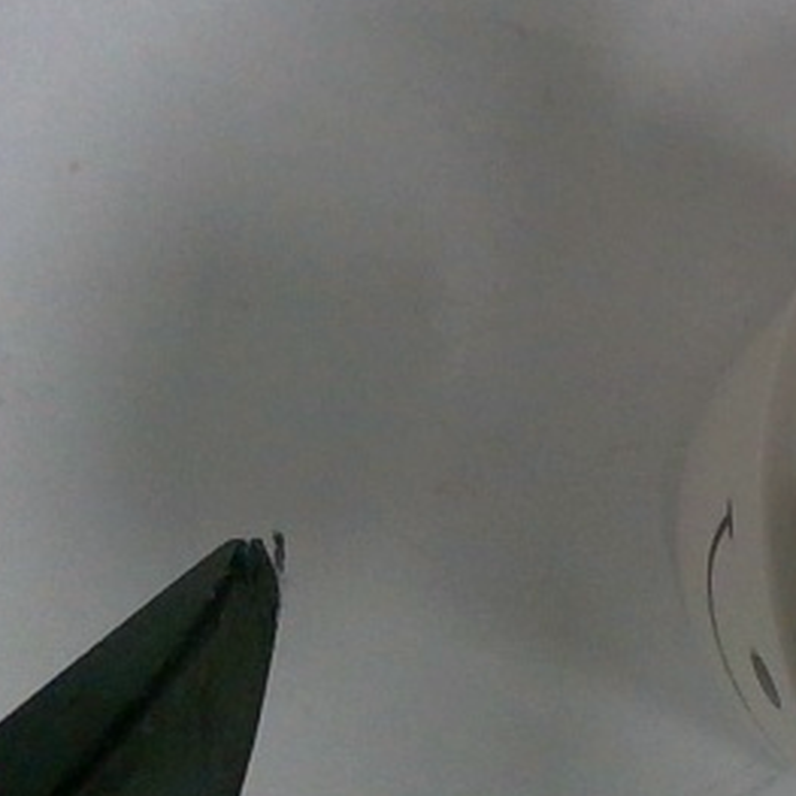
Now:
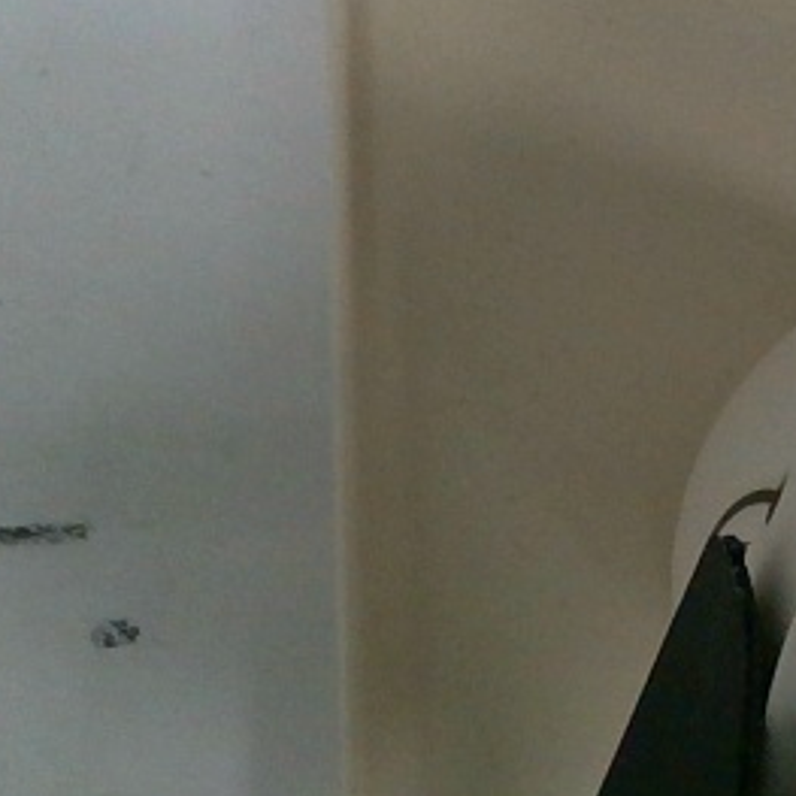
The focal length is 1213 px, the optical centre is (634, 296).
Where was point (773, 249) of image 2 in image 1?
out of view
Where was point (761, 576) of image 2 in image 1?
on the gripper
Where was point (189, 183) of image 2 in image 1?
out of view
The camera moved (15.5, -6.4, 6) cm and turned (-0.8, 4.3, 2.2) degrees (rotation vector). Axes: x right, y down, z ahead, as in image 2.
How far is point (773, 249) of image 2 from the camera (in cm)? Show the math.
Same point in image 1: out of view, so can't triangulate
Estimated depth ~ 18.8 cm
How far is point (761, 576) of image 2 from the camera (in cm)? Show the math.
Same point in image 1: it moves with the camera, so can't triangulate
Estimated depth ~ 8.9 cm
